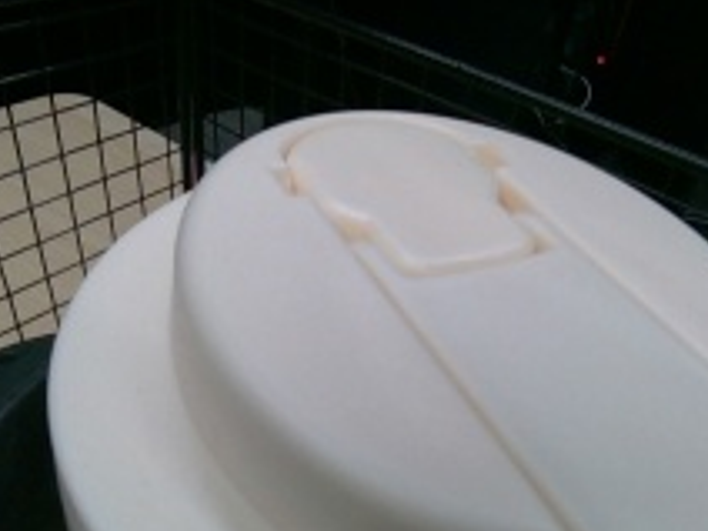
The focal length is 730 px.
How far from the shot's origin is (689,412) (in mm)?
64

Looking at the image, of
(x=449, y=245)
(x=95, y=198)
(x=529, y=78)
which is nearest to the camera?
(x=449, y=245)

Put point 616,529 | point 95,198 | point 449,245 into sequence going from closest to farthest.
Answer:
point 616,529 → point 449,245 → point 95,198

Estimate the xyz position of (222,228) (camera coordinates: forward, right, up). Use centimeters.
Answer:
(7.3, -1.3, 0.4)

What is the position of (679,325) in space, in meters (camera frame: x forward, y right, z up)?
(0.073, 0.033, -0.006)

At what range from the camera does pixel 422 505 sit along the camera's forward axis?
0.053m

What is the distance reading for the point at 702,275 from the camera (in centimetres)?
8.0

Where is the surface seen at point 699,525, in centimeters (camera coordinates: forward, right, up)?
(5.6, 2.7, -2.1)

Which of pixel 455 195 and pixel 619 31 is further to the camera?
pixel 619 31

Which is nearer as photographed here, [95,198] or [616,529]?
[616,529]

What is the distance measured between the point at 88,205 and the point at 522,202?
361 millimetres

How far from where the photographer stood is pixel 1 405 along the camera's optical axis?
0.228ft

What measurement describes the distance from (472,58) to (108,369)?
148.6 cm

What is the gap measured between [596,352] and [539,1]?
1423 millimetres

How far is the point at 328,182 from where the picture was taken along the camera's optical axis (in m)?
0.080

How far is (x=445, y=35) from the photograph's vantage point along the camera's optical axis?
1.472 meters

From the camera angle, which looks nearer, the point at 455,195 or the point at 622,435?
the point at 622,435

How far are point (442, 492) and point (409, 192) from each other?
0.122 ft

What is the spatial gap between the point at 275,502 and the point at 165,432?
0.013 m

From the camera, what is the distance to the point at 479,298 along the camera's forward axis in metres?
0.070

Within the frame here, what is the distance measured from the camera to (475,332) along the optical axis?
0.218 feet

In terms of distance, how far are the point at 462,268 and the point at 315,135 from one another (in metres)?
0.026

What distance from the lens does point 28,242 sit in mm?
374
